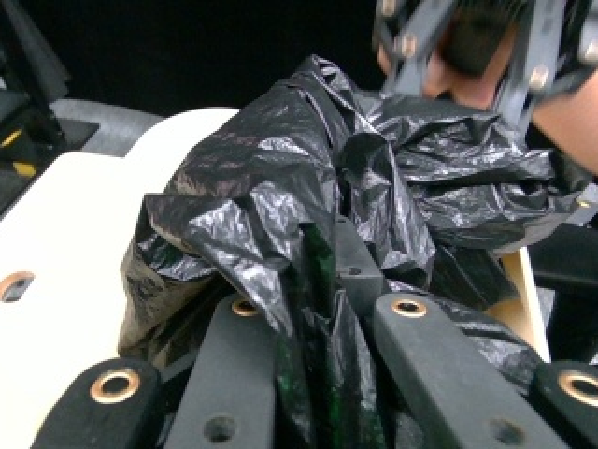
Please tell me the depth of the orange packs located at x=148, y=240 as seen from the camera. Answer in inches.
no orange packs in this image

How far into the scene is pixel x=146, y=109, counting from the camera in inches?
62.4

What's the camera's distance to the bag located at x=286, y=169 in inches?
3.3

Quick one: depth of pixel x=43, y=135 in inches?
60.5

